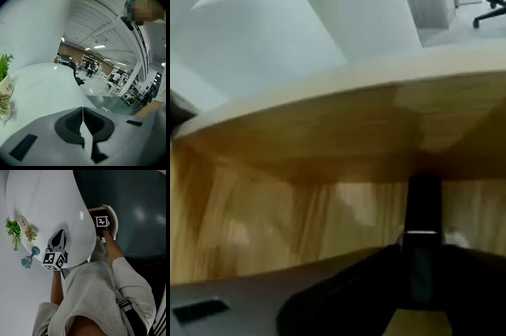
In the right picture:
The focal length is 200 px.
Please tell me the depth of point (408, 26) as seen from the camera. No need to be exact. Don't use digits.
five hundred seventeen millimetres

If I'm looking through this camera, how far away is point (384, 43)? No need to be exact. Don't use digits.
five hundred twenty-seven millimetres

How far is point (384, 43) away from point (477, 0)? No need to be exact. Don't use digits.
one thousand six hundred seventy-two millimetres

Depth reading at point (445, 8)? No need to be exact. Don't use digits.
one thousand one hundred eight millimetres

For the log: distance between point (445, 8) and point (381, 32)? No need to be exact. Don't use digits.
one thousand two hundred ten millimetres

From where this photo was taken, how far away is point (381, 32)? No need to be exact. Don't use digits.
four hundred ninety-eight millimetres

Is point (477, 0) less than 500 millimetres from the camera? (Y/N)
N

